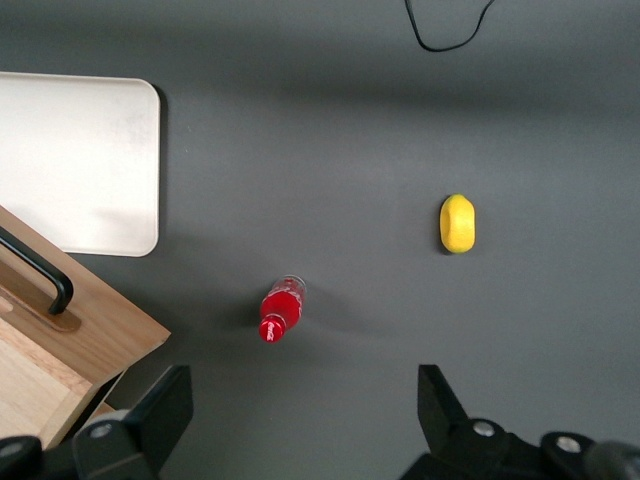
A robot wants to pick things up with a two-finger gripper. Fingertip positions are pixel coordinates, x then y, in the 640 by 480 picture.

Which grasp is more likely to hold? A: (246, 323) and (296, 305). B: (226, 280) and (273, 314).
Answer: A

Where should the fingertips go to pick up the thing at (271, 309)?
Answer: [[254, 302], [303, 333]]

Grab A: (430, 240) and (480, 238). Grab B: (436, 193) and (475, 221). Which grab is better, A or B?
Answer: A

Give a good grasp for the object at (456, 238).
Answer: [[429, 209], [482, 236]]

